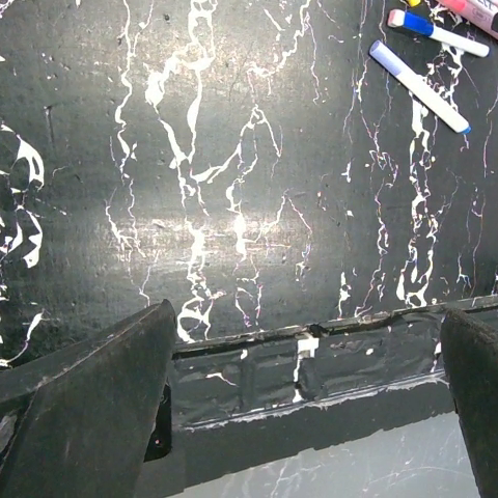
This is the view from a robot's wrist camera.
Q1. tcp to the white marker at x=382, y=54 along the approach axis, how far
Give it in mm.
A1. 265 mm

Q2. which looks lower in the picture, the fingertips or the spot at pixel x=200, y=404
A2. the spot at pixel x=200, y=404

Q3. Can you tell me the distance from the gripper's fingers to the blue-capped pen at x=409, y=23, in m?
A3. 0.294 m

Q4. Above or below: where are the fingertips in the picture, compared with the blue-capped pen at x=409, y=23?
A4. below

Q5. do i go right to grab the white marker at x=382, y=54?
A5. yes

